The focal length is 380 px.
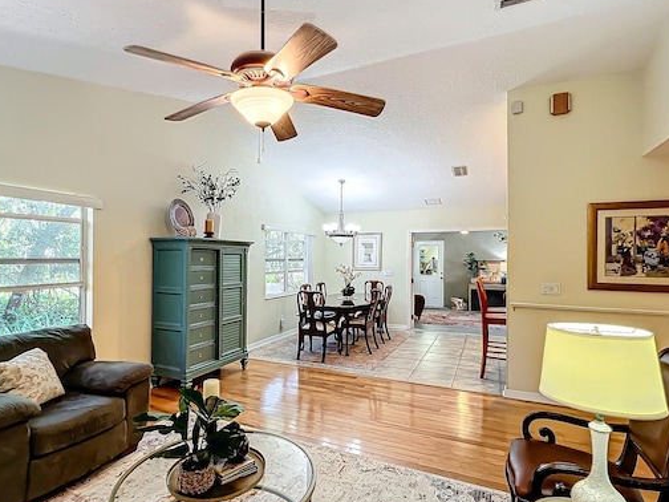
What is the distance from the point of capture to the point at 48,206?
326 centimetres

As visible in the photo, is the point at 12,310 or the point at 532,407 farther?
the point at 532,407

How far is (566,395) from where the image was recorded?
1337 mm

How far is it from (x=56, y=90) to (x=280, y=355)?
404 cm

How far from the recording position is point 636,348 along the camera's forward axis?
126cm

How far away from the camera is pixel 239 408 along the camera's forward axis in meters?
1.75

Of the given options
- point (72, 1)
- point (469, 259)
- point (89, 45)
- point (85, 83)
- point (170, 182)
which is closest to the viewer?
point (72, 1)

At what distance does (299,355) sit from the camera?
536 cm

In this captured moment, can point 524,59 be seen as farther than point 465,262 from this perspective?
No

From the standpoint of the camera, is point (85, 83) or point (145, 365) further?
point (85, 83)

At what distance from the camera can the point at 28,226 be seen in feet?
10.3

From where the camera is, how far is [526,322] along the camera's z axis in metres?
3.88

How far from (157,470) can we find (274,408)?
5.38 feet

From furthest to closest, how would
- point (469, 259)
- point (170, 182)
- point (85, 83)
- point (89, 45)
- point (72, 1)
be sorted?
1. point (469, 259)
2. point (170, 182)
3. point (85, 83)
4. point (89, 45)
5. point (72, 1)

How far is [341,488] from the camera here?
232 cm

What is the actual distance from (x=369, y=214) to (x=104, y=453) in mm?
6337

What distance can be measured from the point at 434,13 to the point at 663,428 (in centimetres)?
256

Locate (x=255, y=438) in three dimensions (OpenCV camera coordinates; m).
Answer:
(-0.47, 1.11, 2.19)

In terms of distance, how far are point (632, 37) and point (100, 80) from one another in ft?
14.6

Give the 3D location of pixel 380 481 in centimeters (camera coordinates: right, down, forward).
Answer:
(29, 148, 240)

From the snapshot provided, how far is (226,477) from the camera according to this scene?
165 cm

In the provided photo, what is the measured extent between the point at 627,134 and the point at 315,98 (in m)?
3.13

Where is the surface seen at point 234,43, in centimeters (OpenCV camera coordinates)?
(-70, -144, 267)
